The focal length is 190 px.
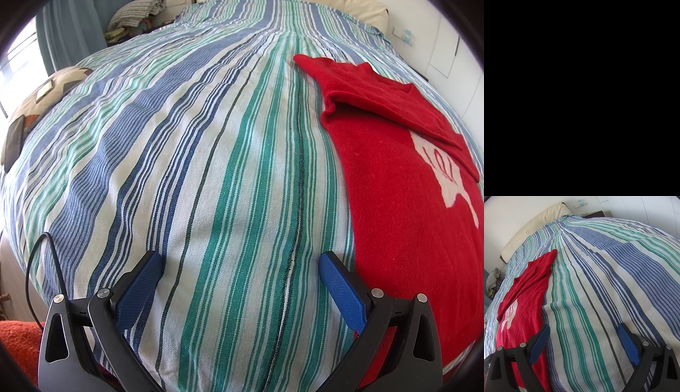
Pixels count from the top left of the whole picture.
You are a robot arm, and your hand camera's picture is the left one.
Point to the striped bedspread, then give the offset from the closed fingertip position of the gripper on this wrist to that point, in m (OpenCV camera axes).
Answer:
(196, 168), offset (-0.028, -0.056, -0.012)

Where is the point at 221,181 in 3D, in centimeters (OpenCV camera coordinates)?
(-1.1, -1.2, 11.3)

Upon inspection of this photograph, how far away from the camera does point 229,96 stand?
0.164 metres

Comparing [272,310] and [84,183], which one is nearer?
[272,310]

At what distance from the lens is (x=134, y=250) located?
93 mm

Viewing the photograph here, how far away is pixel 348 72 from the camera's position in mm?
206

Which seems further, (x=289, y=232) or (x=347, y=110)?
(x=347, y=110)

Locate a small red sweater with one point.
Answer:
(402, 193)

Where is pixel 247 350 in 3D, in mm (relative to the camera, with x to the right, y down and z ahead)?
(4, 73, 70)

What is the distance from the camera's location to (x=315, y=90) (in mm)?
179

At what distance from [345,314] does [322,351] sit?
0.027m

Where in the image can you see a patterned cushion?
(45, 100)

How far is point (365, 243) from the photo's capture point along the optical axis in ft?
0.294

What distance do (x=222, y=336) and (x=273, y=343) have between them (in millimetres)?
26

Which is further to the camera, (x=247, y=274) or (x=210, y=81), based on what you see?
(x=210, y=81)

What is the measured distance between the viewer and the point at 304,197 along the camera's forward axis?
0.351 ft

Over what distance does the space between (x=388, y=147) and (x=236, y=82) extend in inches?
6.85

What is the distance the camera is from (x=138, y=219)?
102 millimetres

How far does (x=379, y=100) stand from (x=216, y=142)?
218 millimetres

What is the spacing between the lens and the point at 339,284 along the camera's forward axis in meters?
0.072
